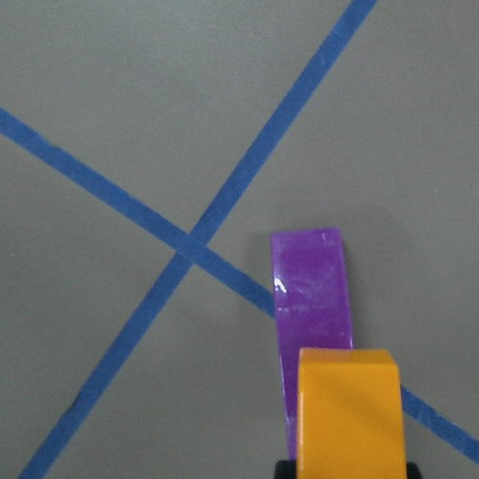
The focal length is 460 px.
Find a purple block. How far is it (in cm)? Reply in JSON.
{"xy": [309, 271], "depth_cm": 19.3}
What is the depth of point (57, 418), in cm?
22.1
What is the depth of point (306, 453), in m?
0.137
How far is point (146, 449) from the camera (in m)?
0.221
